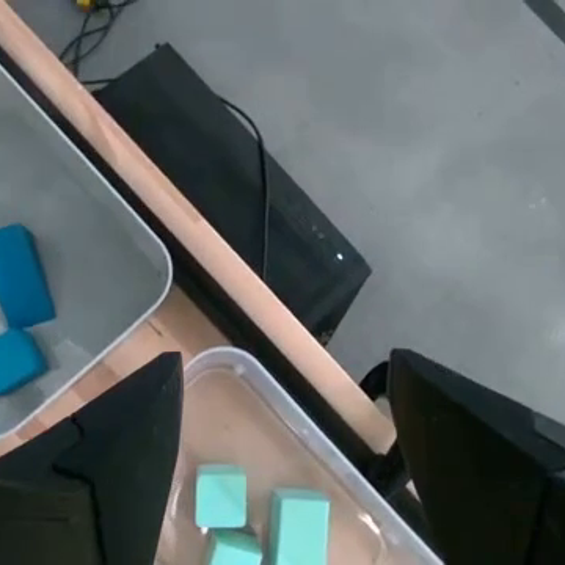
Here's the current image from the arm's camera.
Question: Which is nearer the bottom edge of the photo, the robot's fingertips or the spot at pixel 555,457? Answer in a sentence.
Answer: The spot at pixel 555,457 is closer to the bottom edge than the robot's fingertips.

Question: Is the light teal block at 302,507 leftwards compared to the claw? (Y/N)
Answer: N

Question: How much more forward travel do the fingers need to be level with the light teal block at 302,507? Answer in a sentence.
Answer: Depth-wise, along the approach, the light teal block at 302,507 lies in front of the fingers by 142 millimetres.

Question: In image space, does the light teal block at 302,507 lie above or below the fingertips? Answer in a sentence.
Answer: In the frame, the light teal block at 302,507 is below the fingertips.

